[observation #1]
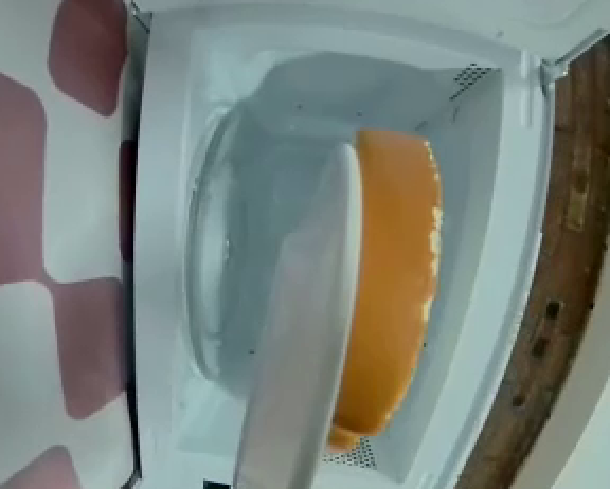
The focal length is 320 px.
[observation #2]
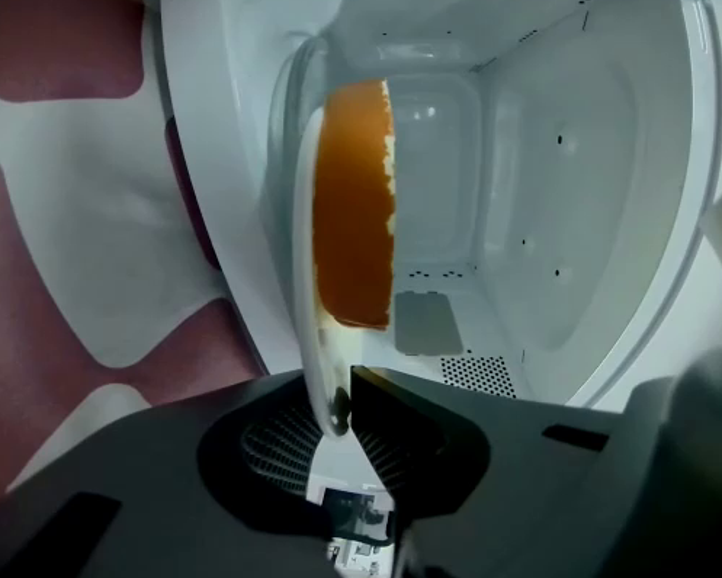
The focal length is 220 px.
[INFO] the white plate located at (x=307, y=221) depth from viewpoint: 6.1 cm
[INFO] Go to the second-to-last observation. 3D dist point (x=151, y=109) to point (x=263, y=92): 15.7 cm
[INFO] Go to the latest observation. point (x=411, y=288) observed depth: 30.6 cm
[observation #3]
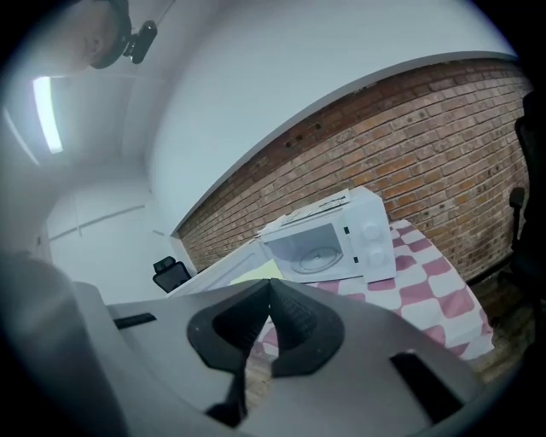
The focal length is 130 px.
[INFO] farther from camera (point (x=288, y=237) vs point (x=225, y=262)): Point (x=288, y=237)
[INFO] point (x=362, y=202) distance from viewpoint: 27.1 cm
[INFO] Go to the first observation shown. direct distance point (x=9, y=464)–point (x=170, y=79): 21.3 cm
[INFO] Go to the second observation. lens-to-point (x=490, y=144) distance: 22.8 cm
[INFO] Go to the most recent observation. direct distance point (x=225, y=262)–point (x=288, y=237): 37.8 cm
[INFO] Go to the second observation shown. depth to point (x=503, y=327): 24.8 cm
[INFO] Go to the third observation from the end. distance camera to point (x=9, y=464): 7.8 cm
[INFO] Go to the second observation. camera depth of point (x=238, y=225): 6.7 cm
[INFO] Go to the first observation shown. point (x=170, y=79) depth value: 17.1 cm
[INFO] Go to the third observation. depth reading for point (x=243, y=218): 103.5 cm
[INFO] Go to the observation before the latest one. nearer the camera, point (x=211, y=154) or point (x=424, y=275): Point (x=211, y=154)
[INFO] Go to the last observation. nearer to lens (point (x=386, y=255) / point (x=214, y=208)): Point (x=386, y=255)
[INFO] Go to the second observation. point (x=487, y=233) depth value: 29.1 cm
